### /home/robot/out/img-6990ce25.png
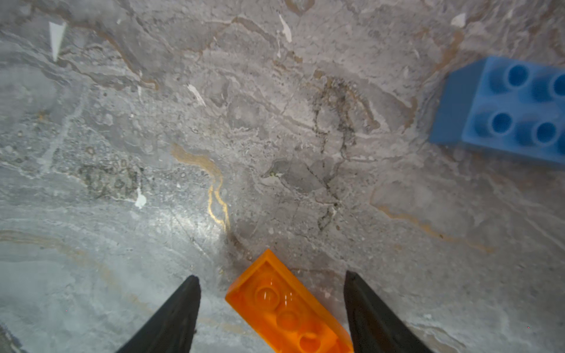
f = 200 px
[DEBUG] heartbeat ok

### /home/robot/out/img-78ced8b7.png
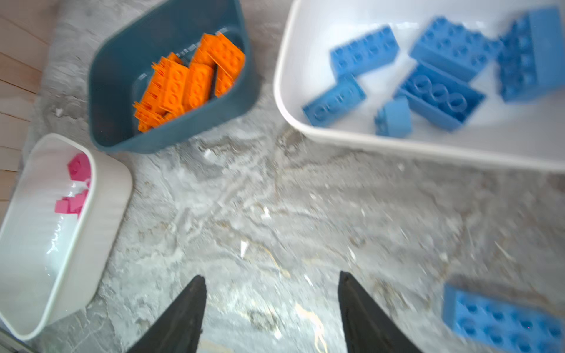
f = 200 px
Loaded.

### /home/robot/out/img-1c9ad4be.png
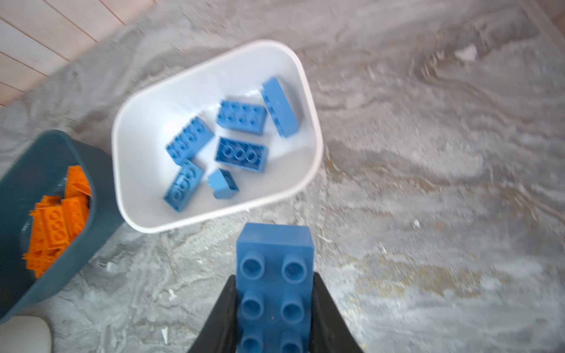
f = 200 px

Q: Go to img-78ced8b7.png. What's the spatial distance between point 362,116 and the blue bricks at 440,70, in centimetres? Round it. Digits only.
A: 8
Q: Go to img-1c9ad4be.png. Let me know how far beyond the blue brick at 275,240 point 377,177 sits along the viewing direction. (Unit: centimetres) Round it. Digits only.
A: 15
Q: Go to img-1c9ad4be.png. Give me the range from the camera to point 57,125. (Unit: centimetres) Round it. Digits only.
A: 37
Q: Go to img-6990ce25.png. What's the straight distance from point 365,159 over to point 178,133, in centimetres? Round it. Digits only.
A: 10
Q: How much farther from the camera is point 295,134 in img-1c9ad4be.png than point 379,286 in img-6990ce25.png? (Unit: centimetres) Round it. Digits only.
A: 14
